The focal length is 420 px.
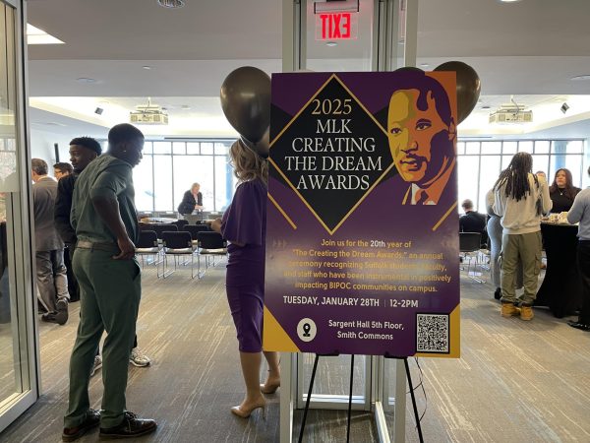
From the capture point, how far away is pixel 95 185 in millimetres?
1996

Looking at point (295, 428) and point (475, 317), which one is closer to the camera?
point (295, 428)

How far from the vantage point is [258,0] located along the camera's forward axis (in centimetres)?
287

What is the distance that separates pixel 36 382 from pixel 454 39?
412cm

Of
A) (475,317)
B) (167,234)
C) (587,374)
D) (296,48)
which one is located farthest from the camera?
(167,234)

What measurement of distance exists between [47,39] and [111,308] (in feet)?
10.00

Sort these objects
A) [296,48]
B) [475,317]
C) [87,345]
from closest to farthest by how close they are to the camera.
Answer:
[296,48] → [87,345] → [475,317]

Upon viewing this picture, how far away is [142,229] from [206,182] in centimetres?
693

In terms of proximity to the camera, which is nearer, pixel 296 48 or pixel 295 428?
pixel 296 48

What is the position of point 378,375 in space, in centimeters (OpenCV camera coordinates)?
(49, 90, 244)

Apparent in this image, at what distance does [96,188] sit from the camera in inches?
78.4

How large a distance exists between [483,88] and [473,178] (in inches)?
294

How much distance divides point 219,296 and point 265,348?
4.01 m

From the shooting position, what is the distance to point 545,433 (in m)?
2.29

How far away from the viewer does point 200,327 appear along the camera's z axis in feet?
13.4

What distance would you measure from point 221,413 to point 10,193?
179 centimetres

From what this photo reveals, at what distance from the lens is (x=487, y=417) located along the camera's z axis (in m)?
2.46

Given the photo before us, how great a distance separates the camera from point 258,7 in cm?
299

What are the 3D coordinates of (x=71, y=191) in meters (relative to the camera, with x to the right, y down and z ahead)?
(-1.66, -0.22, 3.09)

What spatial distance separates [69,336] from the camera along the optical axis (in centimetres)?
377

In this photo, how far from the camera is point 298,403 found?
2.49 meters

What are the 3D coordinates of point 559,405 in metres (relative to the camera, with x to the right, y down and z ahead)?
(1.65, 1.15, 2.61)

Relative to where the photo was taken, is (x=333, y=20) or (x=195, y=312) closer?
(x=333, y=20)
